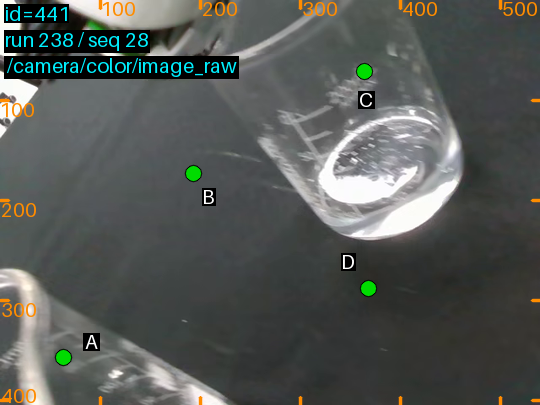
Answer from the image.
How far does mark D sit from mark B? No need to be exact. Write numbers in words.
One hundred fifty-seven millimetres
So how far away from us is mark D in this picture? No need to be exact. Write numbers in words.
One hundred ninety-four millimetres
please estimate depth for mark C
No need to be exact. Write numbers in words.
One hundred sixty-four millimetres
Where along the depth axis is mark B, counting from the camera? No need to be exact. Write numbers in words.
Three hundred seventeen millimetres
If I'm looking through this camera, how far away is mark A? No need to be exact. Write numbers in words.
One hundred eighteen millimetres
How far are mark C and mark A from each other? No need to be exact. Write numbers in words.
One hundred eighteen millimetres
